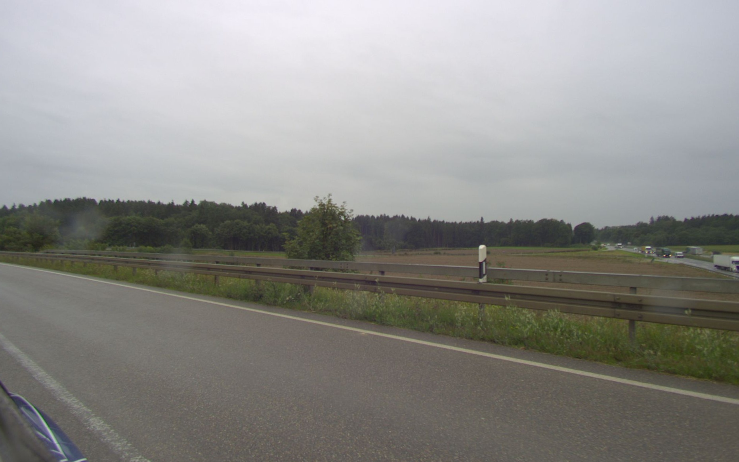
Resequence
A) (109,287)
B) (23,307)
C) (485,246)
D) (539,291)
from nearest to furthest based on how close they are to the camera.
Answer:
(539,291) → (485,246) → (23,307) → (109,287)

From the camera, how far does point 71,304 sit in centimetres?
881

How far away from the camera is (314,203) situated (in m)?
16.0

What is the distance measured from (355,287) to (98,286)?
382 inches

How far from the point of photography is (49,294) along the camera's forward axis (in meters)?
10.6

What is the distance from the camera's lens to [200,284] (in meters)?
11.7

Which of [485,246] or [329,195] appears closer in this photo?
[485,246]

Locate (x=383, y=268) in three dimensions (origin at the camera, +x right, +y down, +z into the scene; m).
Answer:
(0.26, 0.68, 7.44)

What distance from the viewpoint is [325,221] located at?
52.2ft

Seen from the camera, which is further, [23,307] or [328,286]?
[23,307]

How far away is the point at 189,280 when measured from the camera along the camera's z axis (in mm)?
12001

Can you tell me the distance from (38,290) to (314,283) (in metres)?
9.22

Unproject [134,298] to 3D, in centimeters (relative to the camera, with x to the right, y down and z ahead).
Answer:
(-581, 162, 962)

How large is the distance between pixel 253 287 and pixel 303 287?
7.30 ft

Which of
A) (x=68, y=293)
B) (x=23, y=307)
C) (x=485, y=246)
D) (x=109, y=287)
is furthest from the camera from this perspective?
(x=109, y=287)

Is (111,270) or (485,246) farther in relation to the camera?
(111,270)

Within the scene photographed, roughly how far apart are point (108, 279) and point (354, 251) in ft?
30.2

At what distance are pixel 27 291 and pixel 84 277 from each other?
437 centimetres

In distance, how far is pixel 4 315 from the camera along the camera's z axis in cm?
771

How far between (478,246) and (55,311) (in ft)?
27.9

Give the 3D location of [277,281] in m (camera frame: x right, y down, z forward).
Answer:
(-2.09, 1.13, 8.96)

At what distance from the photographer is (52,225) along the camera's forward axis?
4389 cm

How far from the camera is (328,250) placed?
15.2 m
